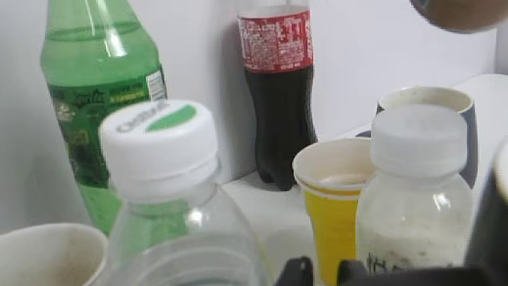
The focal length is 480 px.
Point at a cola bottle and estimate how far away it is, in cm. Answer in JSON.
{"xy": [276, 75], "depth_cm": 39.8}
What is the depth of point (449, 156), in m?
0.19
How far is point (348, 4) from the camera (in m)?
0.51
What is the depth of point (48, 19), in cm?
25.2
